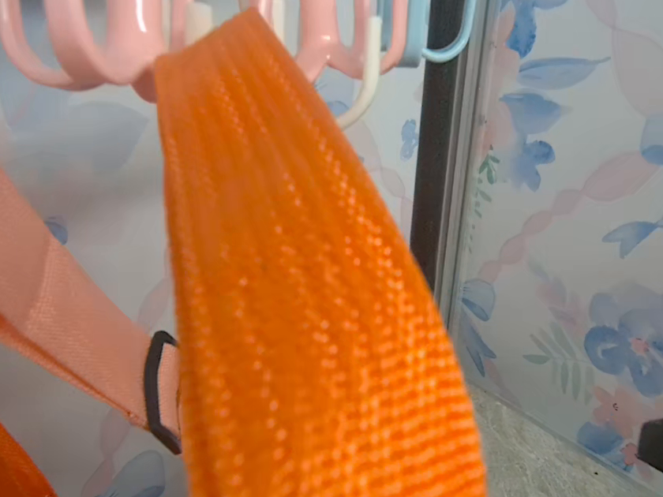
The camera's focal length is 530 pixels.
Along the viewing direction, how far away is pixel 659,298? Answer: Roughly 56.3 cm from the viewpoint.
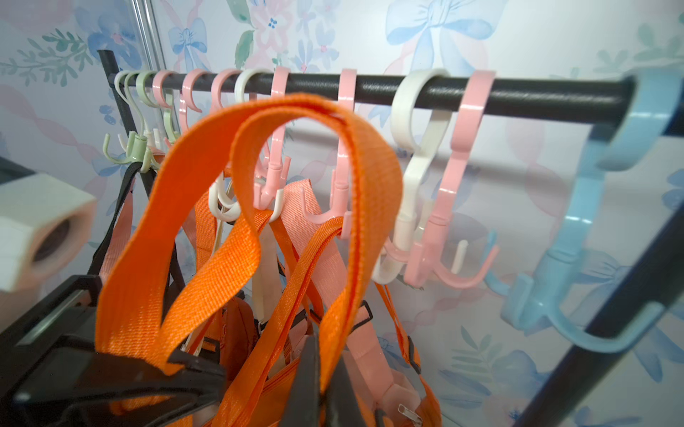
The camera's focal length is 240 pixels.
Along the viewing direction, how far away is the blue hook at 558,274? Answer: Roughly 12.4 cm from the viewpoint.
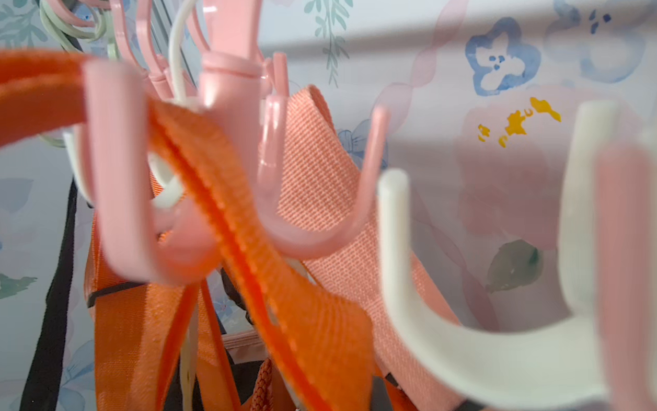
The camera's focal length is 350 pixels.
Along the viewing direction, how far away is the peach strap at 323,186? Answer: Roughly 12.8 cm from the viewpoint.
